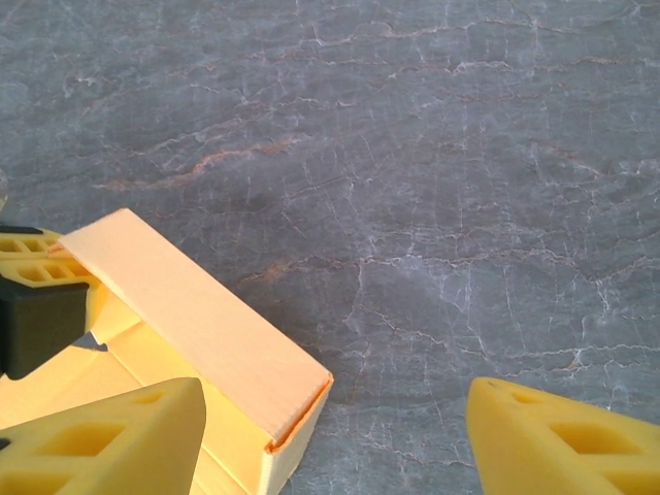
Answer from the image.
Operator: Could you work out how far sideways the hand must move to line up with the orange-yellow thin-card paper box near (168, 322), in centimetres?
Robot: left by 7.5 cm
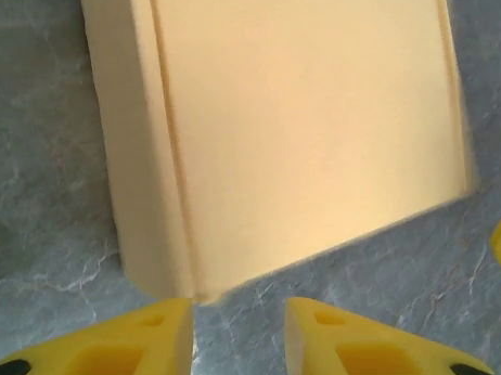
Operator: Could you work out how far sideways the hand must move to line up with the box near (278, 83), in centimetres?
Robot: right by 1.1 cm
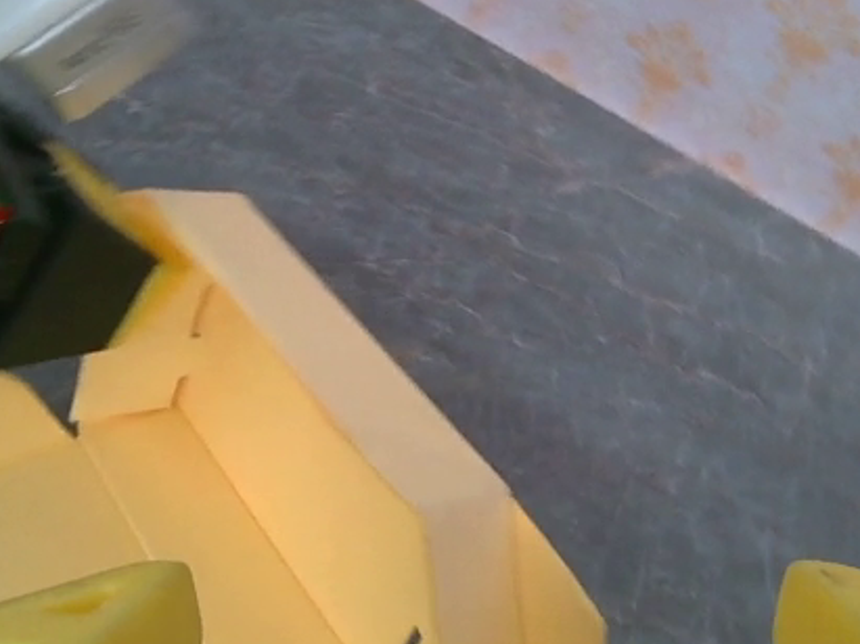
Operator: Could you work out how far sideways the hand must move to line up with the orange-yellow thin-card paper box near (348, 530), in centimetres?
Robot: left by 4.4 cm
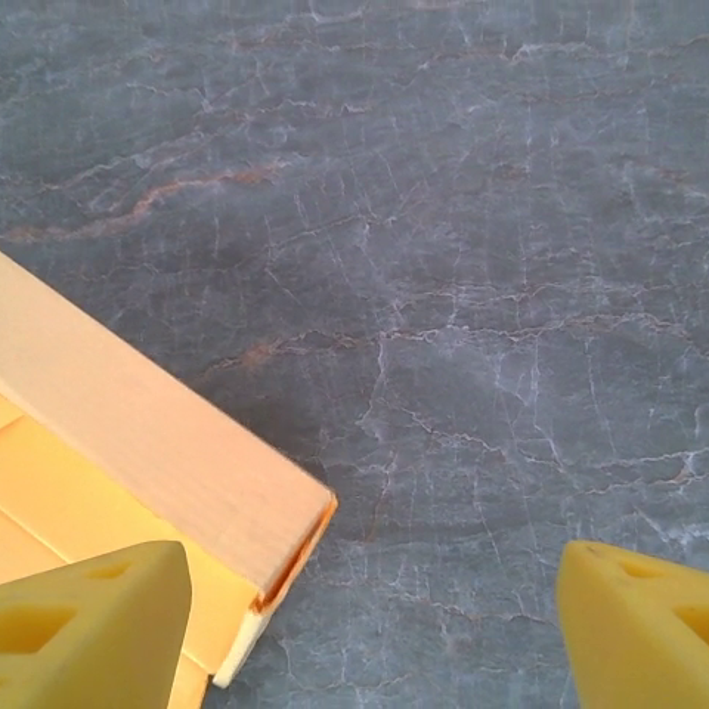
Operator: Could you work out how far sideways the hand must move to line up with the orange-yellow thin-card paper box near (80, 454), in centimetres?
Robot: left by 8.2 cm
